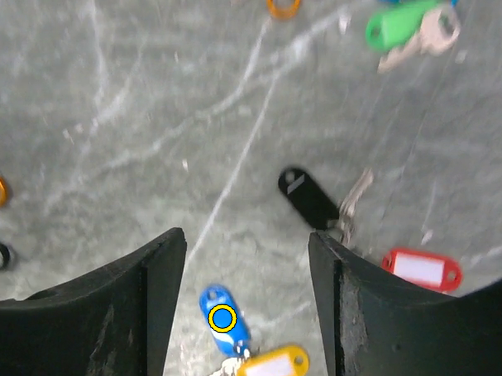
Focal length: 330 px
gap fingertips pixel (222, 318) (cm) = 9.3
